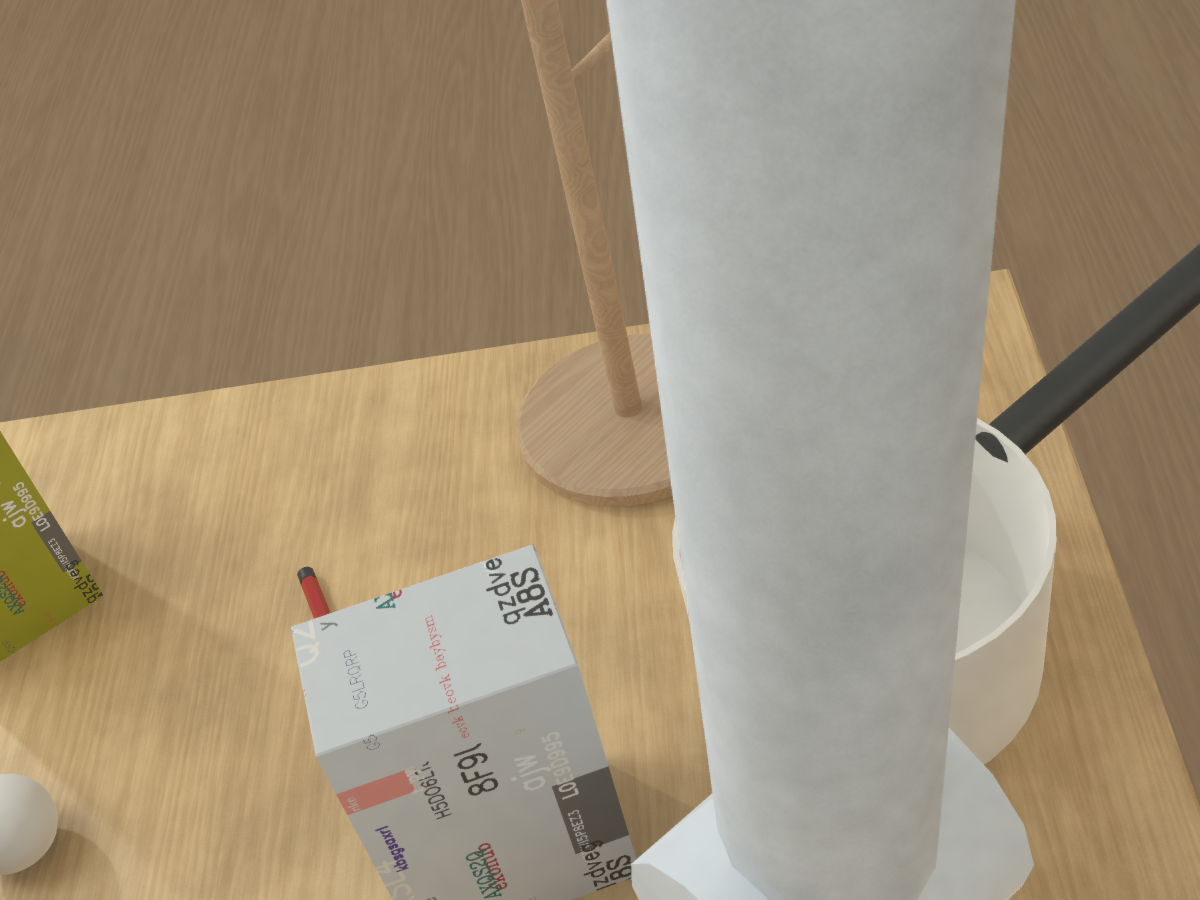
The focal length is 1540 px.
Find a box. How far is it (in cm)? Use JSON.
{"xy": [465, 738], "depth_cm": 59.3}
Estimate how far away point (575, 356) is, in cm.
92.9
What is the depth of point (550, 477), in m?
0.86
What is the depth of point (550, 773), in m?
0.62
